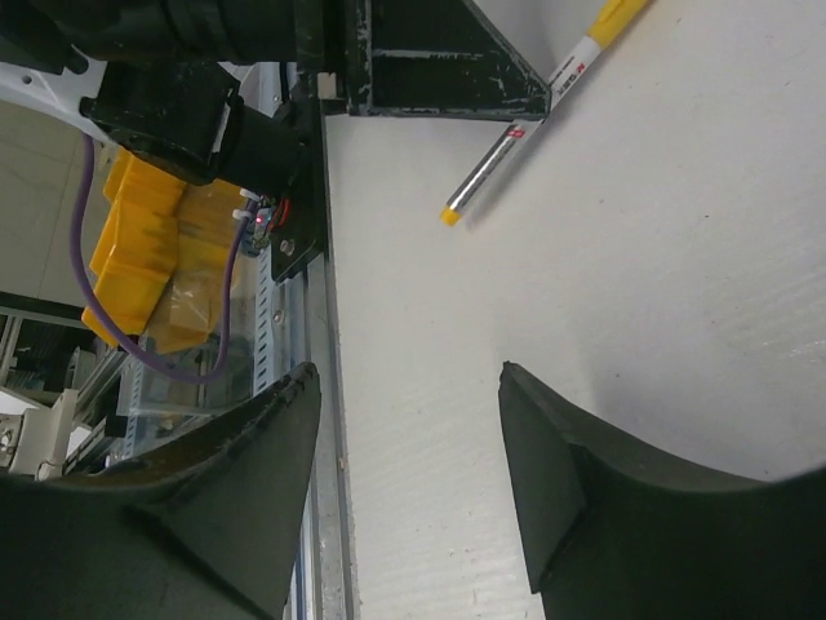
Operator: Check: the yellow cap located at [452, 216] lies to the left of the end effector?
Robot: No.
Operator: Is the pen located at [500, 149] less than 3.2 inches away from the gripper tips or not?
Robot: No.
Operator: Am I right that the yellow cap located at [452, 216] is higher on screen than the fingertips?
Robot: Yes.
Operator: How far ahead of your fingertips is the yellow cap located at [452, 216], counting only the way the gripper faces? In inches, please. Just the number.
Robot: 4.5
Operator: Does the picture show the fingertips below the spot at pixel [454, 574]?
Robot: No.
